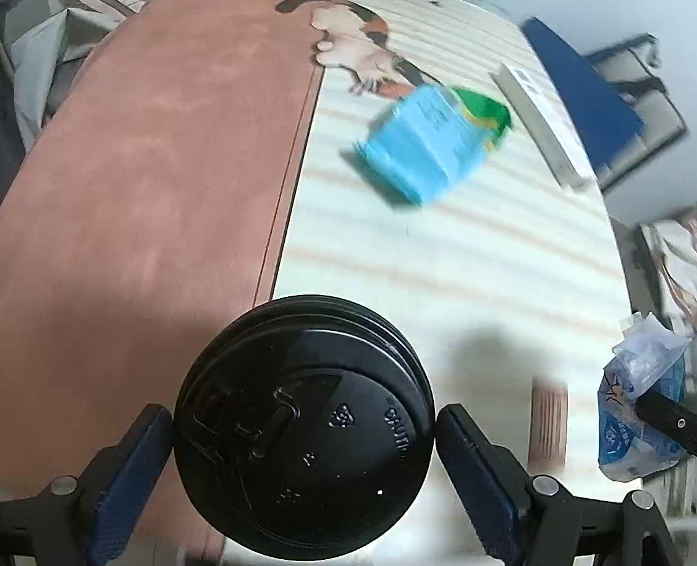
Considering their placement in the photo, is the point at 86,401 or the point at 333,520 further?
the point at 86,401

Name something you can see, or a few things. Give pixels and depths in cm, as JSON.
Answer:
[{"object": "black cup lid", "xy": [303, 428], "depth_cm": 9.2}, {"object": "striped tablecloth", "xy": [455, 267], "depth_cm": 41.6}, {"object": "blue snack bag", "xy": [424, 144], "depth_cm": 43.4}]

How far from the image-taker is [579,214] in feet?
1.770

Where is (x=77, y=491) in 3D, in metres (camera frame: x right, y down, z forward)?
(-0.054, 0.043, 0.054)

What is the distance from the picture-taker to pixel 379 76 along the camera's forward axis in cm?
52.6

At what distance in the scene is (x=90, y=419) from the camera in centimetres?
25.1

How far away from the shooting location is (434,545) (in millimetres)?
293

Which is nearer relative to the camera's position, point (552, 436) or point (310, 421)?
point (310, 421)

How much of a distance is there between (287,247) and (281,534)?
11.69 inches

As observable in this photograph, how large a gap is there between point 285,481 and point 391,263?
1.040ft

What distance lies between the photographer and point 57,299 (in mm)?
278

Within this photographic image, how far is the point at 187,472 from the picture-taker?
0.092 m

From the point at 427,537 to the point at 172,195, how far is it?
1.389ft

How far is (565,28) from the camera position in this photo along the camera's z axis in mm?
849

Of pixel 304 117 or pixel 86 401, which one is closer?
pixel 86 401

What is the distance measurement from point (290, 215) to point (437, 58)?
0.470 meters

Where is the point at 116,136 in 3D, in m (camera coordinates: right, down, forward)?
(-0.267, -0.179, 0.362)

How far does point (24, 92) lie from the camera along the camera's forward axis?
59.9cm
